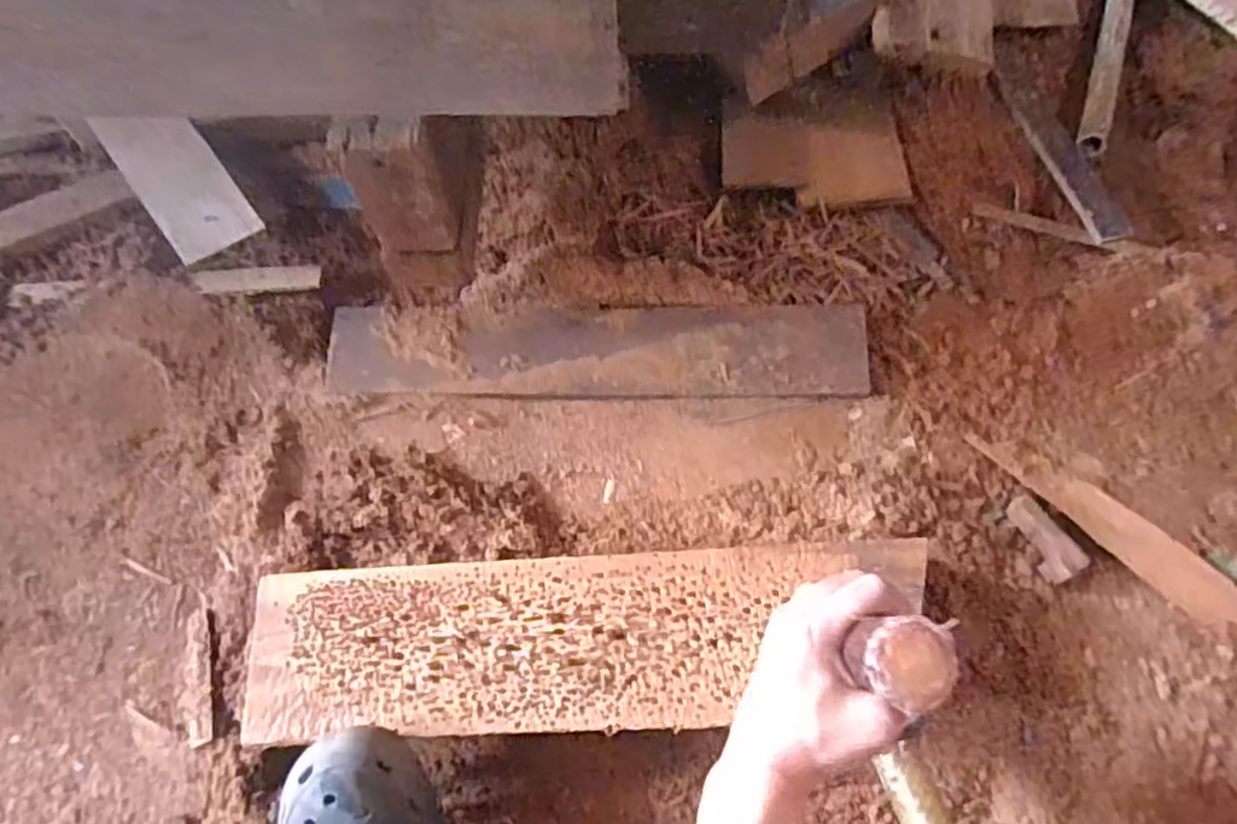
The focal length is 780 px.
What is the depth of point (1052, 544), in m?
0.626
